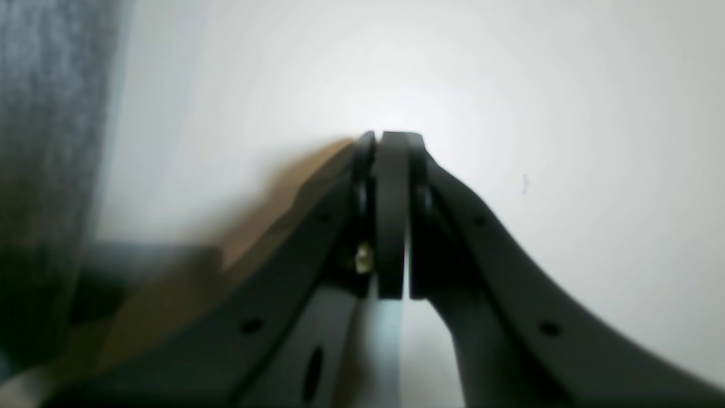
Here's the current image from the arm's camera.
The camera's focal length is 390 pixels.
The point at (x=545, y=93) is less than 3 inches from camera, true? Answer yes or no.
no
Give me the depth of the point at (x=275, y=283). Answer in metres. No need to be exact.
0.07 metres
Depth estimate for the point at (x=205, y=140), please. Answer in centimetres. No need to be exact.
12 centimetres
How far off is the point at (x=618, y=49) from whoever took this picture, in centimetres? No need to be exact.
14 centimetres
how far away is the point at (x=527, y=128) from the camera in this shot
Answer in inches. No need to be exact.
5 inches
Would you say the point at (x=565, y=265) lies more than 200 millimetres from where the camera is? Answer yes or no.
no
